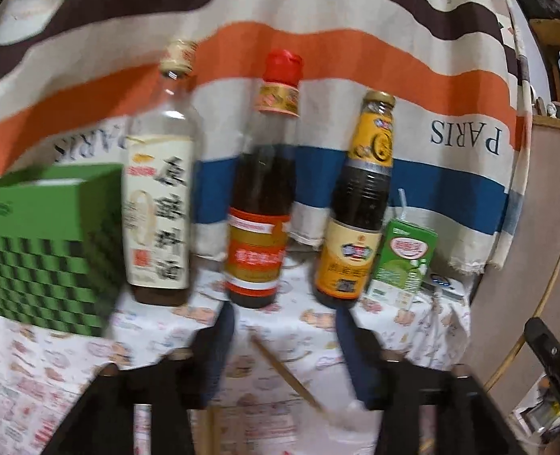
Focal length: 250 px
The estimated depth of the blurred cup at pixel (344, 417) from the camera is 17.3 cm.
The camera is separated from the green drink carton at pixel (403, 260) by 27.8 cm.
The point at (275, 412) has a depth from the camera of 25.5 cm.
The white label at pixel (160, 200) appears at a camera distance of 18.8 cm.
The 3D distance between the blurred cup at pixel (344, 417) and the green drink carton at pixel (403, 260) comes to 19.5 cm.
